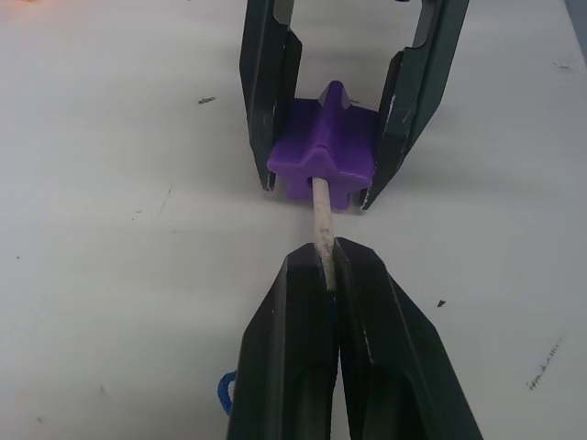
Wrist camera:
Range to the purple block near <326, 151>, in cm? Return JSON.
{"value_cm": 10.6}
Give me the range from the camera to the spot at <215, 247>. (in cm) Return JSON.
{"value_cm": 12.4}
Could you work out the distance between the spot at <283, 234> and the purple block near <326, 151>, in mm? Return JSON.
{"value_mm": 34}
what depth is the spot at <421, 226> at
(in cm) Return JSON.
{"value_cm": 12.5}
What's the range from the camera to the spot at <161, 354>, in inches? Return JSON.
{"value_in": 4.2}
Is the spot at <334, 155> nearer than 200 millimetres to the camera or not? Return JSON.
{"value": true}
